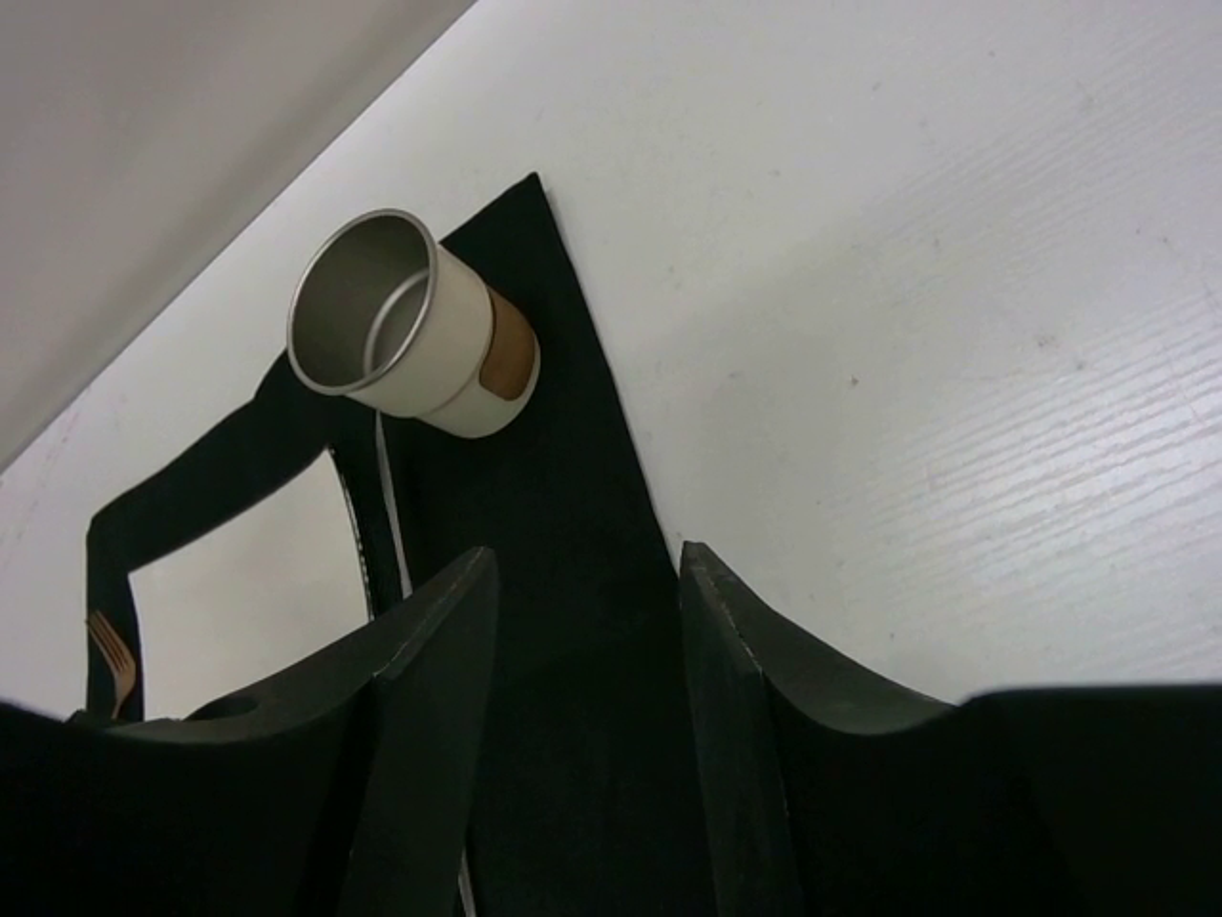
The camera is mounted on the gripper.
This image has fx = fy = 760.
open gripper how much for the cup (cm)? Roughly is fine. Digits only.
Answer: 7
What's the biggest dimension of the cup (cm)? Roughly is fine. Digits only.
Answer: 10
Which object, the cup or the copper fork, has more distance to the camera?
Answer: copper fork
